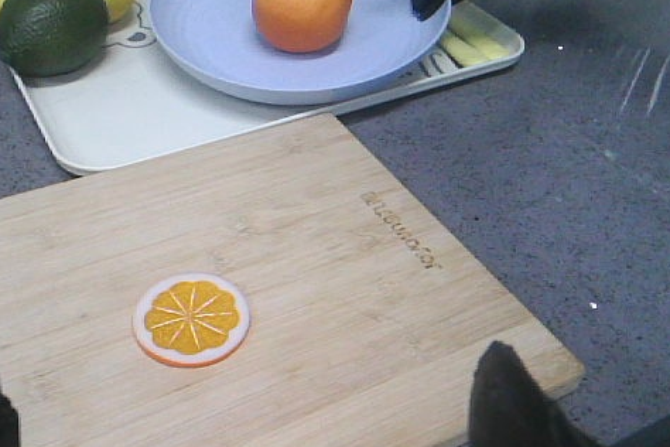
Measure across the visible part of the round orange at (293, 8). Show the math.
True size ≈ 7.1 cm
Endpoints: (252, 8), (349, 8)
Size in pixels = 349 − 252 = 97 px
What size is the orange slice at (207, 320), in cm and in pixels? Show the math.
True size ≈ 5.7 cm
Endpoints: (133, 320), (249, 320)
Size in pixels = 249 − 133 = 116 px
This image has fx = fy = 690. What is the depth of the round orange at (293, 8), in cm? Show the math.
Depth = focal length × true size ÷ size in pixels = 690 × 7.1 ÷ 97 = 50.5 cm
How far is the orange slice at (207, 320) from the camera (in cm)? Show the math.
Depth = focal length × true size ÷ size in pixels = 690 × 5.7 ÷ 116 = 33.9 cm
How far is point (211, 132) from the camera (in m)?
0.47
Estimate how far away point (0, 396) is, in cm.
9.6
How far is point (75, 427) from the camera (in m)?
0.30
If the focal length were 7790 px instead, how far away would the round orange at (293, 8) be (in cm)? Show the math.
Depth = focal length × true size ÷ size in pixels = 7790 × 7.1 ÷ 97 = 570.2 cm
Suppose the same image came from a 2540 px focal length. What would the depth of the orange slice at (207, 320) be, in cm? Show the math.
Depth = focal length × true size ÷ size in pixels = 2540 × 5.7 ÷ 116 = 124.8 cm
